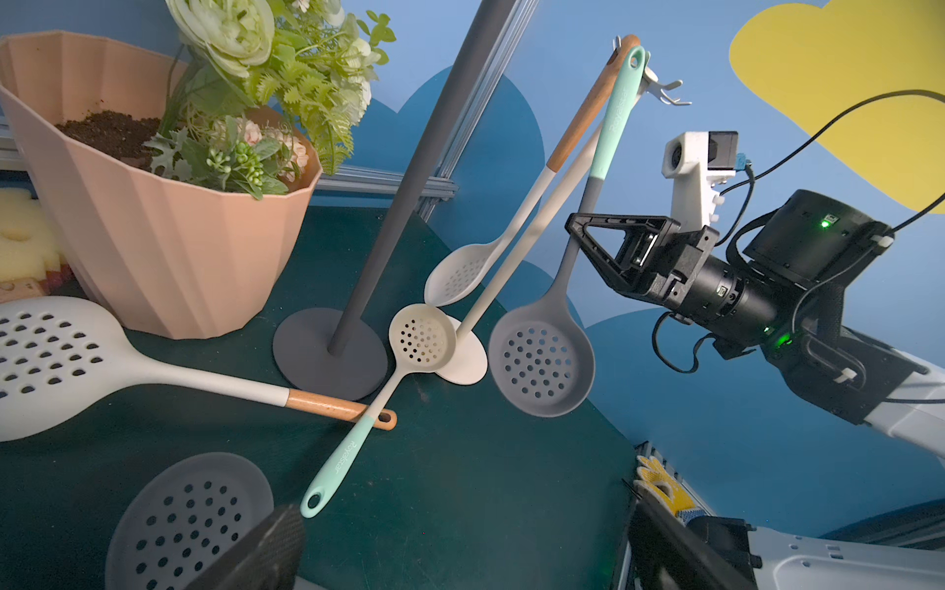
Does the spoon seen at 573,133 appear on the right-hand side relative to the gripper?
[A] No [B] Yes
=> B
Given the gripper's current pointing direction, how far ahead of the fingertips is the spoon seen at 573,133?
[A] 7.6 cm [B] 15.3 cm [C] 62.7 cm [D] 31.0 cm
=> D
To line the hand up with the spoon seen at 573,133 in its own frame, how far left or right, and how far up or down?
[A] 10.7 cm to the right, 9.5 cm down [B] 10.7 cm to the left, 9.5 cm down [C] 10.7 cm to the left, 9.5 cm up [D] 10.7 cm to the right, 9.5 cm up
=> D
